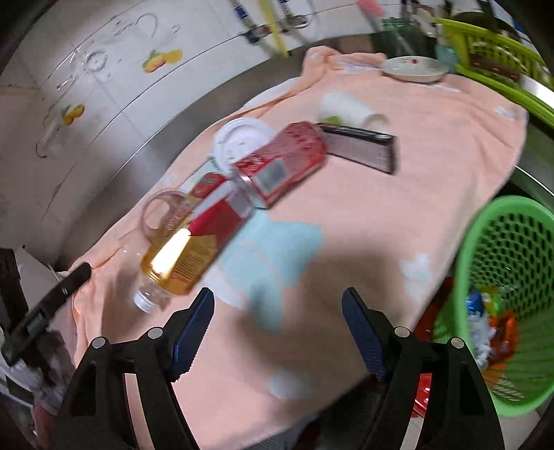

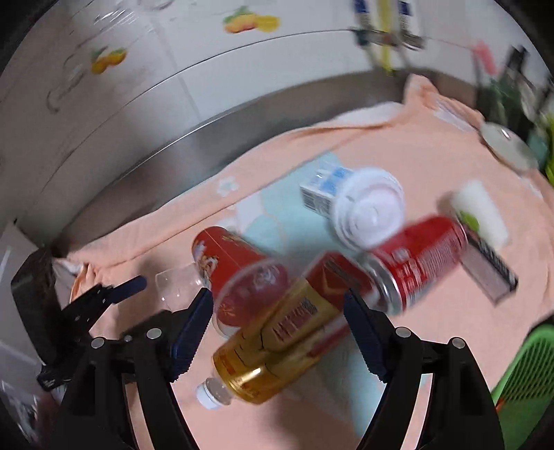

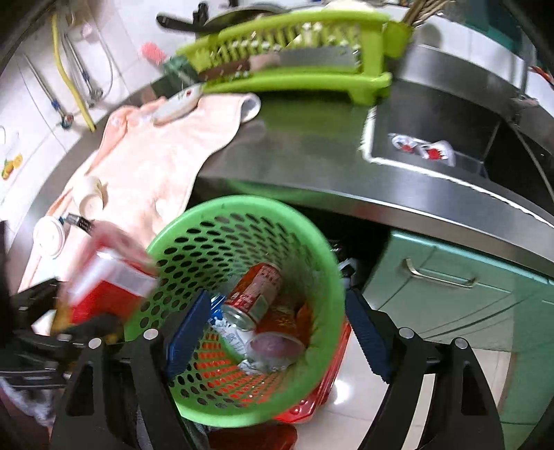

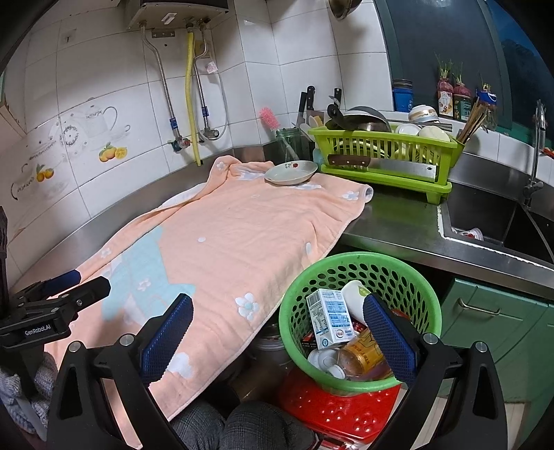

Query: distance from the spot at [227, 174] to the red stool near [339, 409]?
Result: 87.2 cm
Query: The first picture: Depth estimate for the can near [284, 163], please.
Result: 21.6 cm
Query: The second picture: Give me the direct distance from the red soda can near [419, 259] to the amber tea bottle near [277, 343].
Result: 12.7 cm
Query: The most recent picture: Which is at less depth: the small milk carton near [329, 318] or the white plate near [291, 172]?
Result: the small milk carton
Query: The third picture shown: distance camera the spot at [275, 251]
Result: 32.0 cm
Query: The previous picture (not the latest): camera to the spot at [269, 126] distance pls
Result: 31.0 cm
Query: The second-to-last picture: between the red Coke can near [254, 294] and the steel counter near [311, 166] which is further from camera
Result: the red Coke can
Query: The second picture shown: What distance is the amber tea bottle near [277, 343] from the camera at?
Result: 13.8 cm
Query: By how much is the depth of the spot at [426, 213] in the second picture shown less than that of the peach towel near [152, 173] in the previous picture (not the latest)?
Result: 6.7 cm
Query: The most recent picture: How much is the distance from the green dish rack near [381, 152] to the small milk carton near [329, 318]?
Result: 43.0 cm
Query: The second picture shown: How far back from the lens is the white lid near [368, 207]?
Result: 19.1 cm
